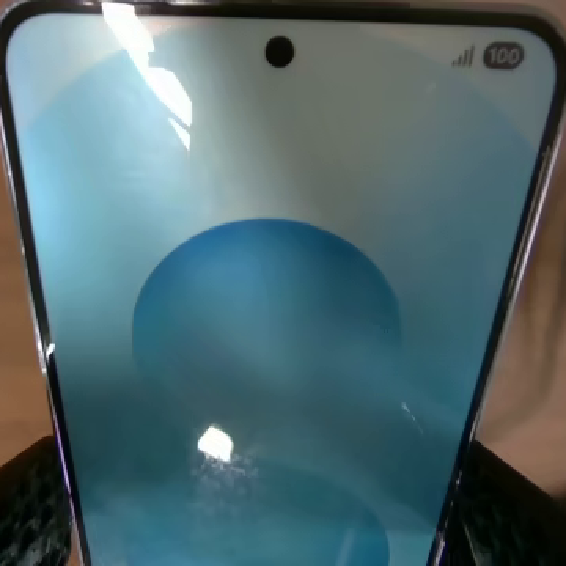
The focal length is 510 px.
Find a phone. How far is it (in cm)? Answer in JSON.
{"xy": [279, 158], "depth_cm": 6.6}
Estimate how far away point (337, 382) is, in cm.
8.0
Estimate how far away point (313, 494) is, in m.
0.09
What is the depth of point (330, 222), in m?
0.07
